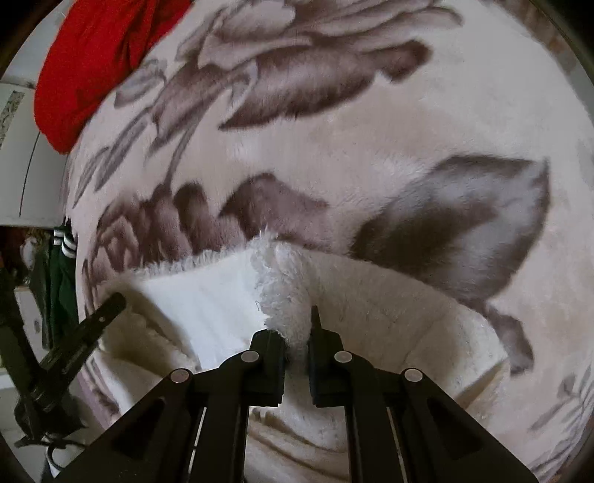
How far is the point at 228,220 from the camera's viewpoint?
0.22 metres

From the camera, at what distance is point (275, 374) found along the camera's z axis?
74mm

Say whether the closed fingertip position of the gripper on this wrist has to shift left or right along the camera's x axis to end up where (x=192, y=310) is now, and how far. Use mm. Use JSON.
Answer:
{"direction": "left", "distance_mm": 101}

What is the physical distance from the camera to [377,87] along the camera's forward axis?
6.71 inches

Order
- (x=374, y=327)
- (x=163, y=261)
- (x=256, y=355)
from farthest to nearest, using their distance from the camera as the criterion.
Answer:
(x=163, y=261), (x=374, y=327), (x=256, y=355)

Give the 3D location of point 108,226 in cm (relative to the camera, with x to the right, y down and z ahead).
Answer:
(-33.1, -4.7, 31.3)

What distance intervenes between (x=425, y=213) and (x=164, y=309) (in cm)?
27.3

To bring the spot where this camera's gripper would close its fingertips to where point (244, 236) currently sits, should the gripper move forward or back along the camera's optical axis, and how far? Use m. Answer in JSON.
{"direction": "forward", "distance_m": 0.081}

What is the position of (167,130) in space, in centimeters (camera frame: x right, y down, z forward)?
(-18.4, -17.7, 26.5)

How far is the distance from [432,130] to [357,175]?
0.281 feet

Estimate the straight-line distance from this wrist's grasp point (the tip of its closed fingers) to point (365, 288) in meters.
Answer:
0.06

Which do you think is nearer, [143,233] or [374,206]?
[374,206]

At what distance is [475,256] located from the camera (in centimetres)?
14.4

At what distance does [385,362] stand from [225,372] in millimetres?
119

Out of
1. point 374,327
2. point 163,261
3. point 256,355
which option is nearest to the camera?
point 256,355

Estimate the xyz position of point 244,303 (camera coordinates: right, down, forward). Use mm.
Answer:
(-39, 40, 177)

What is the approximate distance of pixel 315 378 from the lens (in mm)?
70

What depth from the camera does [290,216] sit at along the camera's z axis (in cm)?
19.7

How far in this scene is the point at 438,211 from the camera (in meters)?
0.16

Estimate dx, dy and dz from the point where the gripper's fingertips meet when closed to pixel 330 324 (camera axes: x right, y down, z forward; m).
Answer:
(0.024, 0.013, 0.024)

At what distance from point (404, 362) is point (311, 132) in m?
0.21

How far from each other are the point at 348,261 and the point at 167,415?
0.493ft

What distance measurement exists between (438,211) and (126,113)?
22.73 inches

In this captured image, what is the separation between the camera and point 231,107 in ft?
0.74

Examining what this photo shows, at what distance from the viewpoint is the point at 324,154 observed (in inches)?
7.42

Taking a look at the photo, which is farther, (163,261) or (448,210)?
(163,261)
